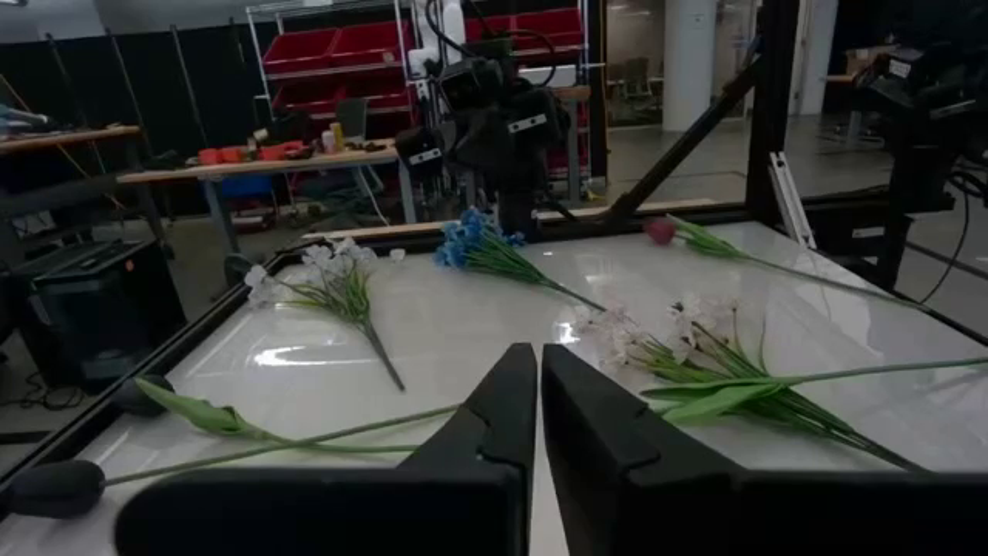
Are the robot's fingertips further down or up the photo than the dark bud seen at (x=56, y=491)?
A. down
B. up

B.

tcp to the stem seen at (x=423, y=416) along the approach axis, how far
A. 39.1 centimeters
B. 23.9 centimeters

B.

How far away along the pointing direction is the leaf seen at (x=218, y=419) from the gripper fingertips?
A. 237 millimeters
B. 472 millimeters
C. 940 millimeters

A.

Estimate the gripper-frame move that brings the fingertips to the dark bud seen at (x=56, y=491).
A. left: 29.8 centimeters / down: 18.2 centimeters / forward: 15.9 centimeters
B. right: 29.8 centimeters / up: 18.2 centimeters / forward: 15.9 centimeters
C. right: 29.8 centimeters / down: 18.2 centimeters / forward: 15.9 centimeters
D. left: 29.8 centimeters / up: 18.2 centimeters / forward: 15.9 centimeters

A.

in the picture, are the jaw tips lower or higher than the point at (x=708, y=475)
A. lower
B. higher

B.

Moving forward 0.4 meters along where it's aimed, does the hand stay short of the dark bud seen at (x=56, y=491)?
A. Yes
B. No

B.

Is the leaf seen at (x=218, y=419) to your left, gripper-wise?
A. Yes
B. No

A.

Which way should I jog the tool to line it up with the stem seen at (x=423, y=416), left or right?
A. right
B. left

B.

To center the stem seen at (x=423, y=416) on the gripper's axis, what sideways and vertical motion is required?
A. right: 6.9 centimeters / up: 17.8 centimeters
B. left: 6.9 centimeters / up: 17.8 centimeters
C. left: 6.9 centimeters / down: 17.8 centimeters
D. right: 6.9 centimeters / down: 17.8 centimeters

C.

